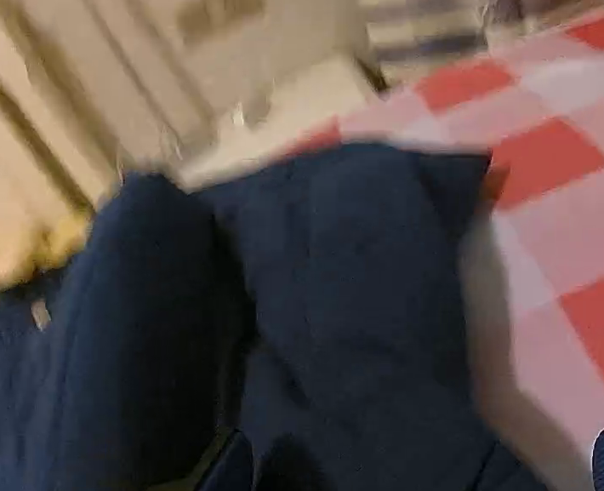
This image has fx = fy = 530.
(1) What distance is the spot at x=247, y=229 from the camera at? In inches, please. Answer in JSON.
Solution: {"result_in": 8.2}
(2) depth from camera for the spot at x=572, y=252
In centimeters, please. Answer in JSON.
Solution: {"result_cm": 17.0}
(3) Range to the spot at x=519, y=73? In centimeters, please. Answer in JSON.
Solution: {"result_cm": 29.2}
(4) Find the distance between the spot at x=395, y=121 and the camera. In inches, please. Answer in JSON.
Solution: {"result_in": 12.5}
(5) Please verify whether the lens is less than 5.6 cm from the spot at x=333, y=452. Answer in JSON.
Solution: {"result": false}
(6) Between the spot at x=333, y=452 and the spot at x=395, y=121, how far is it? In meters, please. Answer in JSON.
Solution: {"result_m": 0.235}
